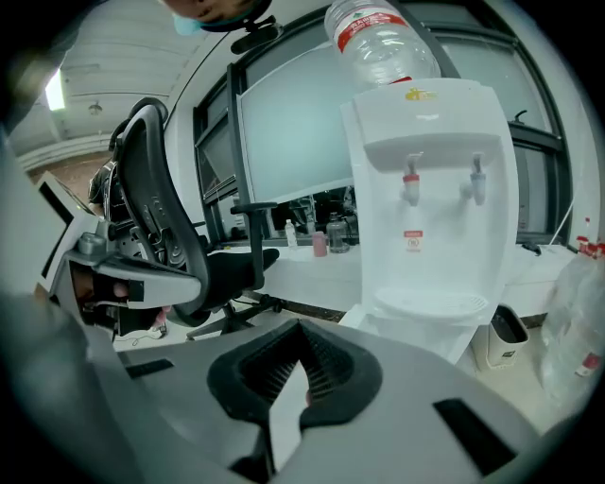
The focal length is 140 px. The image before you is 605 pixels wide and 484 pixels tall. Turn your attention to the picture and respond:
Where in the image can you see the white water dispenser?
[430, 188]

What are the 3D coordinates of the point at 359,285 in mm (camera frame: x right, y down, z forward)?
(259, 182, 616)

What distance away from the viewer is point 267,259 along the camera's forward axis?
678mm

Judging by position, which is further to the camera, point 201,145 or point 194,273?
point 201,145

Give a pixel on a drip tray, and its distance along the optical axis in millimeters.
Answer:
(430, 303), 197 millimeters

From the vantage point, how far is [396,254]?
24.7cm

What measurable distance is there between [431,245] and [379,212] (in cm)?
11.5

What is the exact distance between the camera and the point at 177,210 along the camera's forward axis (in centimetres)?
30.7

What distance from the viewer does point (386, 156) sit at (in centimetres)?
19.5

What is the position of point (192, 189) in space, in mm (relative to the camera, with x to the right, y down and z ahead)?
(-1397, -716, 1469)

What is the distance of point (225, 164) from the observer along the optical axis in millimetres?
1360

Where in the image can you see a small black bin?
(507, 336)

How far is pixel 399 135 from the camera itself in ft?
0.524

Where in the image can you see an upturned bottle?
(378, 37)

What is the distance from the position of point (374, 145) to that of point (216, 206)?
2.042 metres

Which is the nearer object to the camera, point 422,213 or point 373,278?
point 422,213

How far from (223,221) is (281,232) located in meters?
1.006

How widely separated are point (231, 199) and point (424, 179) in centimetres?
180.6

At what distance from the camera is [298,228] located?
128.4 centimetres

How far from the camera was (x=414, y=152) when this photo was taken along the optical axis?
169 millimetres

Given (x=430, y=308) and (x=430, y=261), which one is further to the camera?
(x=430, y=261)
